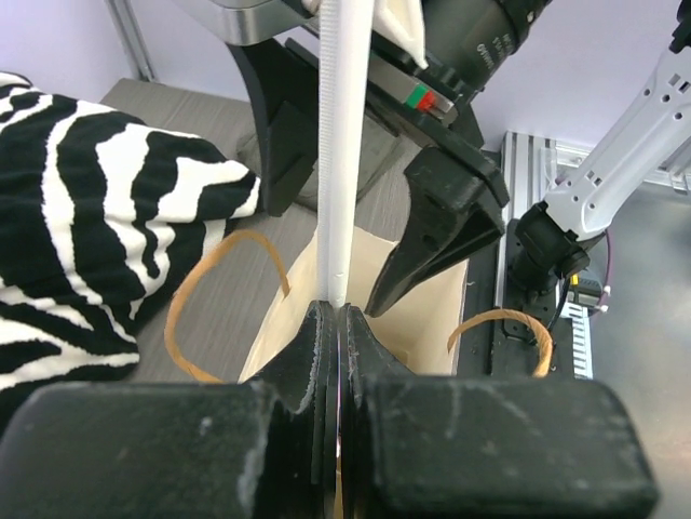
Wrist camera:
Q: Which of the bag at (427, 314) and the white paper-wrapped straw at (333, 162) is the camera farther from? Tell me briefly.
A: Probably the bag.
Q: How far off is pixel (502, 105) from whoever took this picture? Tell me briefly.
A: Somewhere near 29.4 in.
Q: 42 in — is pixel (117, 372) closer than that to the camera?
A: Yes
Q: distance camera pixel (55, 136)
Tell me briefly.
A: Somewhere near 19.2 in.
